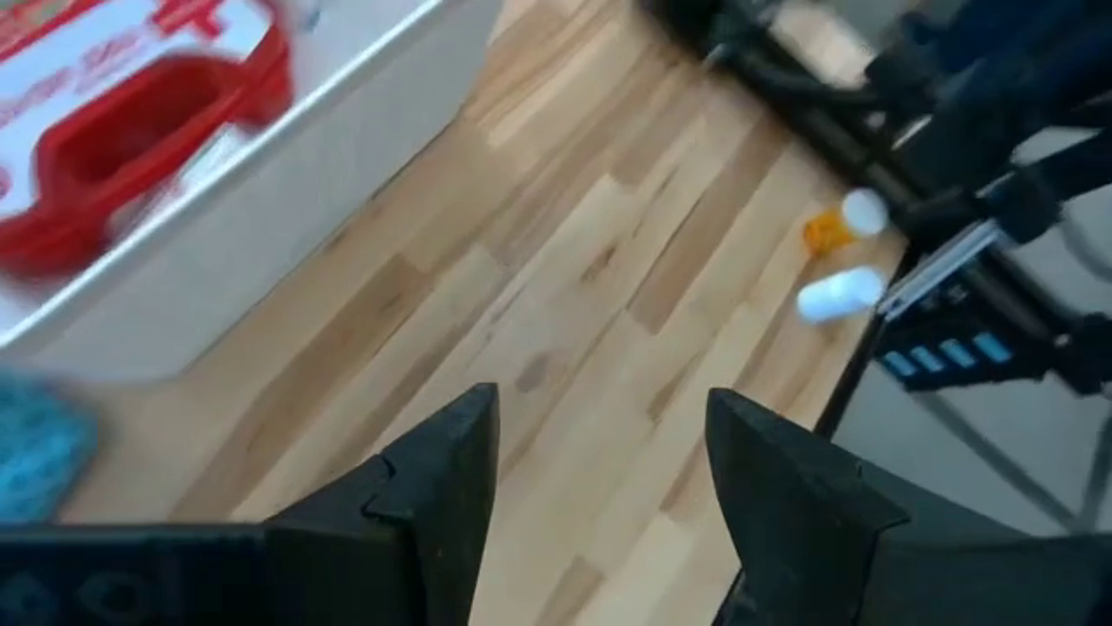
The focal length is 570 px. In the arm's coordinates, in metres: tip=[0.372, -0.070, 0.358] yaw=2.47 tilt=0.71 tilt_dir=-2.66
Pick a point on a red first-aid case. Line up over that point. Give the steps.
Red first-aid case: at (131, 122)
Going straight down, the gripper lands at: (421, 468)
Offset right in the image ≈ -0.208 m
Offset up in the image ≈ 0.214 m
Image right, in the arm's axes = (cos(yaw), sin(yaw)) = (cos(2.47), sin(2.47)) = (-0.783, 0.622)
Image up, in the arm's axes = (-sin(yaw), cos(yaw)) = (-0.622, -0.783)
Move = offset right · image right + offset up · image up = -0.208 · (-0.783, 0.622) + 0.214 · (-0.622, -0.783) = (0.030, -0.297) m
New position = tip + move = (0.372, -0.070) + (0.030, -0.297) = (0.402, -0.367) m
Length of the move = √(0.030² + (-0.297)²) = 0.299 m
Lined up before the move (within 0.02 m)? 0.299 ≥ 0.02, so no
